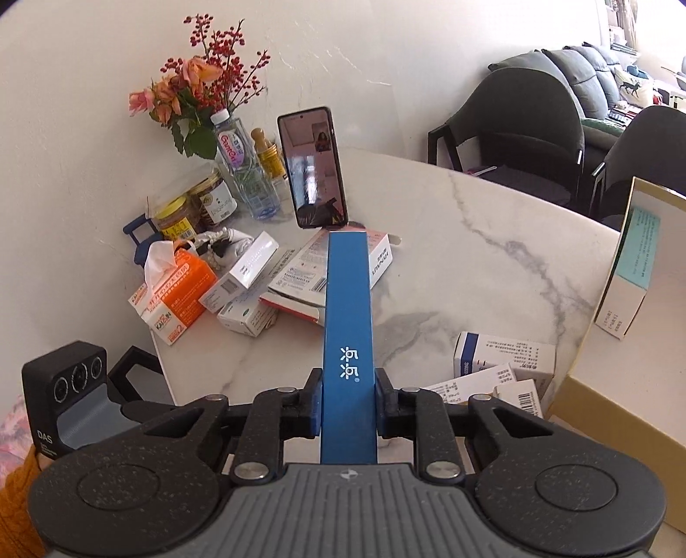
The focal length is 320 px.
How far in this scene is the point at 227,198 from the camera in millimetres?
640

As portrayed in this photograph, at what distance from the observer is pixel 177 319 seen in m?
0.433

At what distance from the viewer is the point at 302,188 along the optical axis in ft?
1.414

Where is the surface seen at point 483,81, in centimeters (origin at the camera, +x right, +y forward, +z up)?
(47.5, 89.9, 68.4)

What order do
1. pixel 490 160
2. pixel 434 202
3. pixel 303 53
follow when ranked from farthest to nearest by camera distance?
pixel 490 160, pixel 303 53, pixel 434 202

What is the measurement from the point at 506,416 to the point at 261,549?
0.228 feet

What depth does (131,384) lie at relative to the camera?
64.3cm

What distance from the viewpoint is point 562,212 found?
0.407 m

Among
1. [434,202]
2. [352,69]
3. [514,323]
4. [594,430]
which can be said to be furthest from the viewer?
[352,69]

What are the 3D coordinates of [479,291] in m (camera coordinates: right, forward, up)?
(0.158, 0.356, -0.013)

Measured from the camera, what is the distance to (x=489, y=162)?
1.170 metres

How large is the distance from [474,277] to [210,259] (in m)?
0.392

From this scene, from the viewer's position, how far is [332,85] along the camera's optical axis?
29.28 inches

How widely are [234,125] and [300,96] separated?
11.57 inches

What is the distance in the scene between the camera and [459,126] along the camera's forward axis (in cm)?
100.5

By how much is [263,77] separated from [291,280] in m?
0.542

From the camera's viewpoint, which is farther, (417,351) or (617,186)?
(617,186)

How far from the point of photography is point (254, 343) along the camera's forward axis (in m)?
0.396

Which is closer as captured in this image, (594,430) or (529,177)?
(594,430)

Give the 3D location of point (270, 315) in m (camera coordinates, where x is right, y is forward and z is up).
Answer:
(-0.093, 0.409, -0.046)

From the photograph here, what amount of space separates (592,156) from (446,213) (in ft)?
2.643

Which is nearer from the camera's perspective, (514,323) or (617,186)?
(514,323)

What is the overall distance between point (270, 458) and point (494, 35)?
159.0cm
